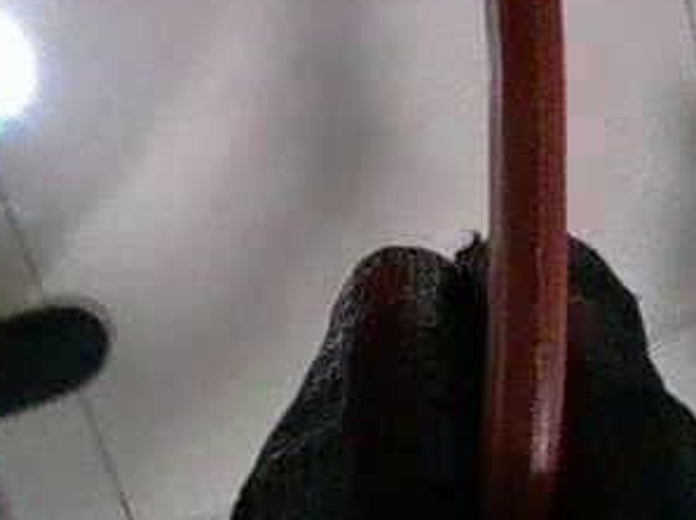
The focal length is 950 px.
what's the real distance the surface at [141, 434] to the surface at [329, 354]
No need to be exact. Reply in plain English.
I'd say 63 cm.

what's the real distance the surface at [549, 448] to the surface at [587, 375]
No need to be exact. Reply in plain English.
I'd say 1 cm.

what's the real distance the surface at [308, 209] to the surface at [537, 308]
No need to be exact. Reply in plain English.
I'd say 61 cm.

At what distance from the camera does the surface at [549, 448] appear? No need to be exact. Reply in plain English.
The surface at [549, 448] sits about 6 cm away.

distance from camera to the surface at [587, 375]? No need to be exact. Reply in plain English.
Roughly 7 cm.

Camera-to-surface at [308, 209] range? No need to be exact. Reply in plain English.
67 cm from the camera.

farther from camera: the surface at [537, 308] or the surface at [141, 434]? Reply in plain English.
Farther: the surface at [141, 434]

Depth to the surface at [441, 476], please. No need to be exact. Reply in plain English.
6 cm from the camera.

